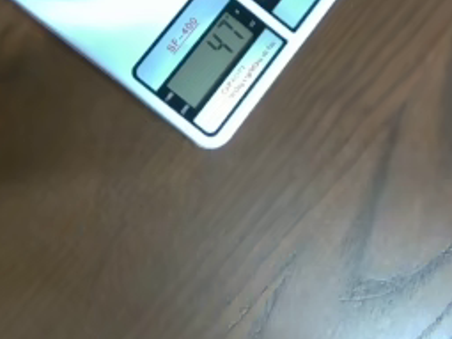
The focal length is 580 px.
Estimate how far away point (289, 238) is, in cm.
30.7
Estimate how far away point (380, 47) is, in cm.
32.9
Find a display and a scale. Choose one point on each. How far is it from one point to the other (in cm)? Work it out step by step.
Display: at (222, 47), depth: about 30.7 cm
Scale: at (187, 2), depth: about 30.7 cm
Offset across the image: about 3.0 cm
Depth offset = 30.7 - 30.7 = 0.0 cm
Distance = sqrt(offset across the image^2 + depth offset^2) = sqrt(3.0^2 + 0.0^2) = 3.0 cm
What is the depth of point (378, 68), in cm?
32.7
